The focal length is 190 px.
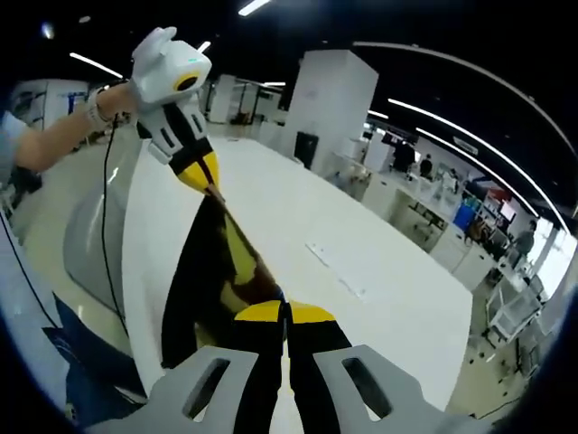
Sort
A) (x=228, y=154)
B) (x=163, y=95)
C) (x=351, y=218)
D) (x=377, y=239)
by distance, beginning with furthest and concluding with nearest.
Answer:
(x=228, y=154), (x=351, y=218), (x=377, y=239), (x=163, y=95)

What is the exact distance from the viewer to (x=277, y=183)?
1.058 meters

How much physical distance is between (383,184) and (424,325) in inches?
80.79

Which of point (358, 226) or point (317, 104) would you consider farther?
point (317, 104)

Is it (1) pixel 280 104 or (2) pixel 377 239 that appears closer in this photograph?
(2) pixel 377 239

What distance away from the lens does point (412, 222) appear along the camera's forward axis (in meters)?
3.291

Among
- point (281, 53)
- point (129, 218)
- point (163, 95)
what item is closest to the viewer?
point (163, 95)

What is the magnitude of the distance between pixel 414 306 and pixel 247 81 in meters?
6.870

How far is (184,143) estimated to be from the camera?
188 millimetres

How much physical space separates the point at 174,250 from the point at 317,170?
286.6cm

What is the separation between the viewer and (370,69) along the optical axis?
2401 millimetres

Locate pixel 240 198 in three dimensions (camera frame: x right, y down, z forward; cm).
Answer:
(-19.5, -8.0, 81.3)

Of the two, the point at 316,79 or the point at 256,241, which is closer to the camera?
the point at 256,241

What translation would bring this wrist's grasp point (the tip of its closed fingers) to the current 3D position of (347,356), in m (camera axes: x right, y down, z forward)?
(0.010, -0.007, -0.076)

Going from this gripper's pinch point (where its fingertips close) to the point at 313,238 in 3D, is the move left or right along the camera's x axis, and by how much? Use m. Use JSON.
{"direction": "right", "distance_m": 0.092}

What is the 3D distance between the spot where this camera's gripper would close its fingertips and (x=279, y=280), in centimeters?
37.9

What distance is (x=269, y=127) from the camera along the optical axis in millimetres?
2335

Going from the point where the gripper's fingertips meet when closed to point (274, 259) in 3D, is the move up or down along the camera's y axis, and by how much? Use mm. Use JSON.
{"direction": "down", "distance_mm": 71}

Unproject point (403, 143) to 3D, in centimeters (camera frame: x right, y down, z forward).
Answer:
(259.8, -162.5, 342.1)

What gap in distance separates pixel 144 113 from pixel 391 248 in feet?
3.038

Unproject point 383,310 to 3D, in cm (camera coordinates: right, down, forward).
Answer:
(28.6, 27.4, 45.9)

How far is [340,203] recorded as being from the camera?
1035 mm

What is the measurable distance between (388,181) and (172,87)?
2.433m

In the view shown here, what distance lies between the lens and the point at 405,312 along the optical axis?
1.508 ft

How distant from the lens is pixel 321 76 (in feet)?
8.251

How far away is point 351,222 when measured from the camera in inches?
34.52

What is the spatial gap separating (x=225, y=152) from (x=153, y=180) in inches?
27.72
